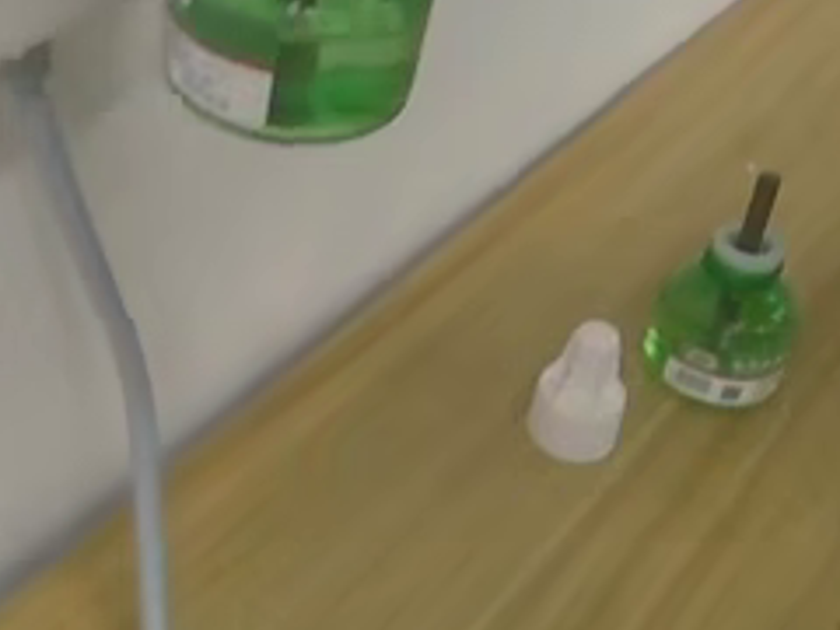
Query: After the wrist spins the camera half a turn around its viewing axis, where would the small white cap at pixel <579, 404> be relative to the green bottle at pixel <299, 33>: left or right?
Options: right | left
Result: left
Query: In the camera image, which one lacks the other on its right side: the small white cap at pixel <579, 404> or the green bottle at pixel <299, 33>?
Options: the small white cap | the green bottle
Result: the small white cap
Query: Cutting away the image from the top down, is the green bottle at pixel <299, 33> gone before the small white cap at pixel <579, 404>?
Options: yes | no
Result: yes
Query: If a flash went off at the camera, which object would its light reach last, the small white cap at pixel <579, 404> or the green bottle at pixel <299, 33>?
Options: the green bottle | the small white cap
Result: the small white cap
